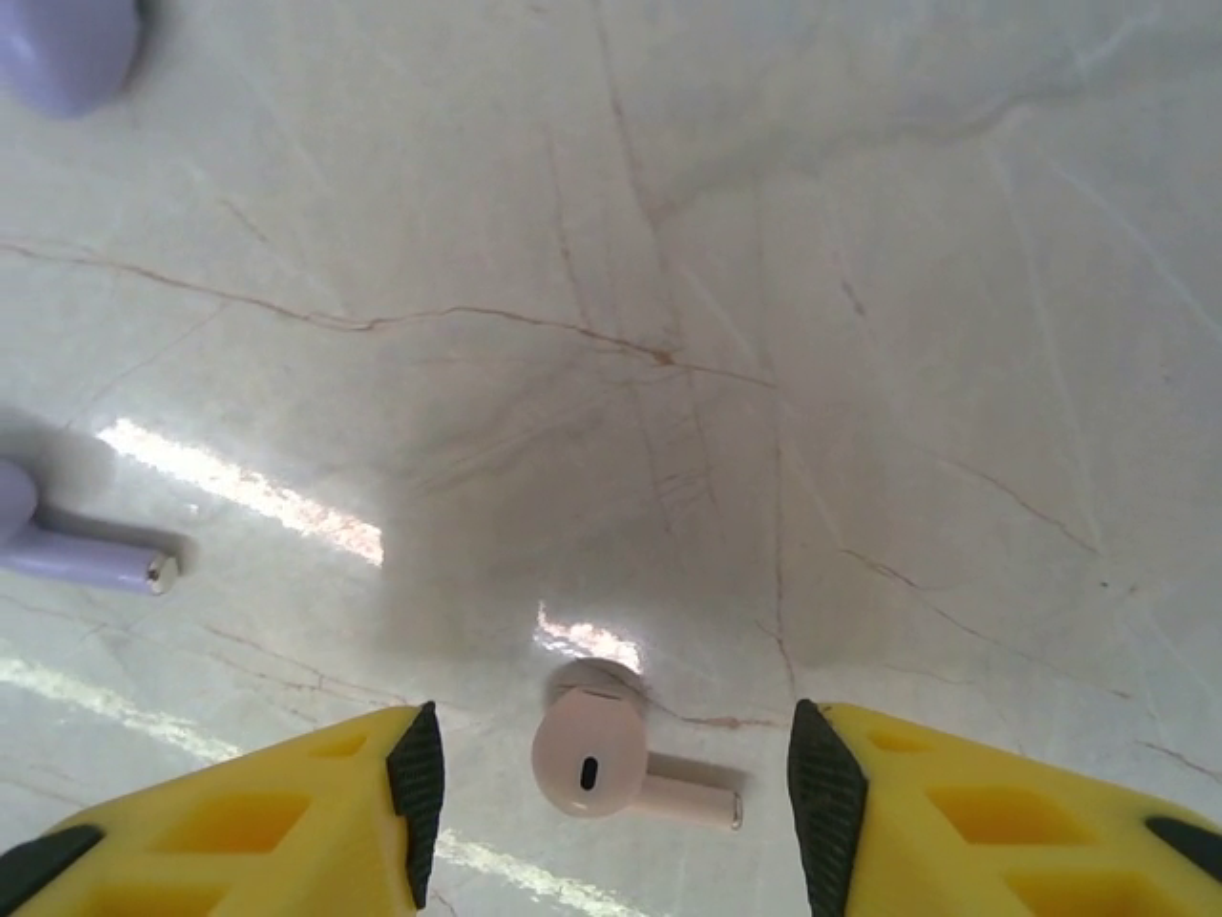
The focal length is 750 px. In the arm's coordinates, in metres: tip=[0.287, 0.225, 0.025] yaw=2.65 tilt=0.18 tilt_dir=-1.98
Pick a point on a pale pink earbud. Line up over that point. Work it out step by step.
Pale pink earbud: pixel (596, 767)
Spot straight below the gripper: (614, 721)
Error right in the picture: about -0.002 m
Error up in the picture: about -0.007 m
Picture right, in the arm's axes = (cos(yaw), sin(yaw)) = (cos(2.65), sin(2.65)) = (-0.882, 0.472)
Picture up, in the arm's axes = (-sin(yaw), cos(yaw)) = (-0.472, -0.882)
Move = error right * picture right + error up * picture up = -0.002 * (-0.882, 0.472) + (-0.007) * (-0.472, -0.882) = (0.005, 0.005) m
Target = tip + move = (0.287, 0.225) + (0.005, 0.005) = (0.292, 0.230) m
Distance to move = sqrt(0.005^2 + 0.005^2) = 0.007 m
Lined up to begin with (within 0.02 m)? 0.007 < 0.02, so yes
